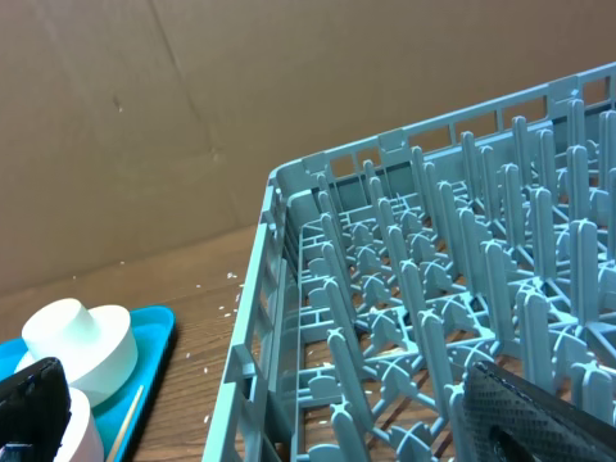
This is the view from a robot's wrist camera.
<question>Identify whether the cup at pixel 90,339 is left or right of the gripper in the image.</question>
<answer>left</answer>
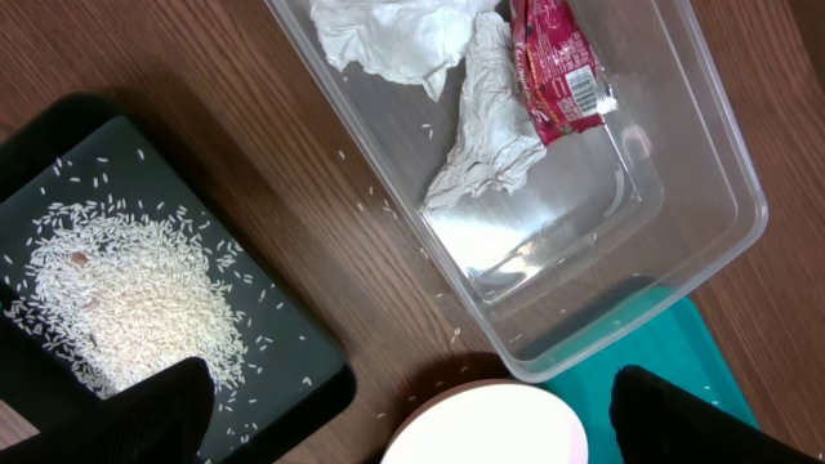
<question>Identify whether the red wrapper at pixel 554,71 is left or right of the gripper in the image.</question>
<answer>right</answer>
